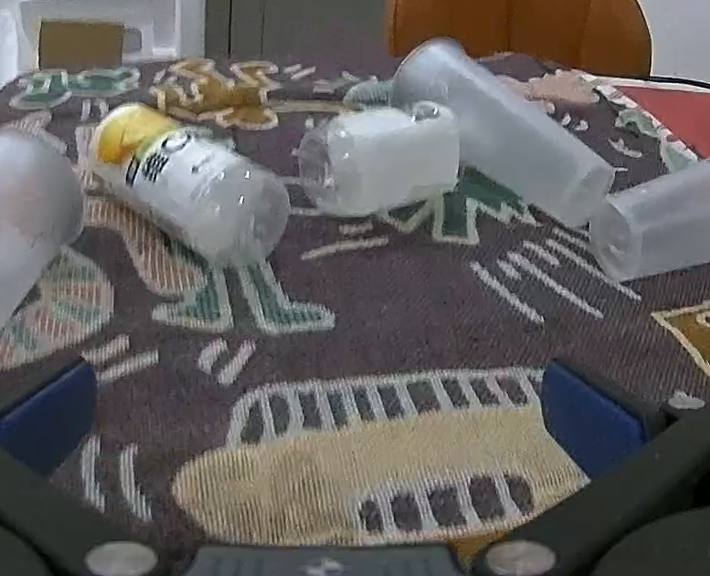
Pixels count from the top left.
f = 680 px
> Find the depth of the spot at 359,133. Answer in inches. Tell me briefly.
The spot at 359,133 is at a depth of 16.4 in.
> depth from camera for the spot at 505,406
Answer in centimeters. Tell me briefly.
The spot at 505,406 lies at roughly 32.3 cm from the camera.
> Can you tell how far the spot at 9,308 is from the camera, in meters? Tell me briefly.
The distance from the camera to the spot at 9,308 is 0.316 m.
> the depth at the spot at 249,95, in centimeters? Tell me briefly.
The depth of the spot at 249,95 is 58.3 cm.
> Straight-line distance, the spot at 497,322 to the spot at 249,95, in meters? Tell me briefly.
Going straight from the spot at 497,322 to the spot at 249,95 covers 0.331 m.
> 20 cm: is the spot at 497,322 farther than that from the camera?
yes
